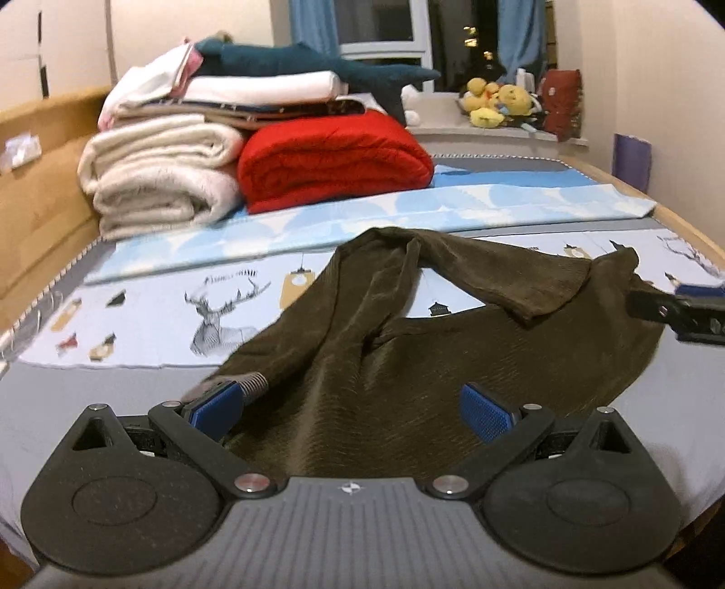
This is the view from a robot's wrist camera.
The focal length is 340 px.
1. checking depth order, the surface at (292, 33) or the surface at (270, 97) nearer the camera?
The surface at (270, 97).
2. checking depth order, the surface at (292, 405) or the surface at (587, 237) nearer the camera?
The surface at (292, 405).
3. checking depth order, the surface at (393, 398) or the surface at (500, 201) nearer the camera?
The surface at (393, 398).
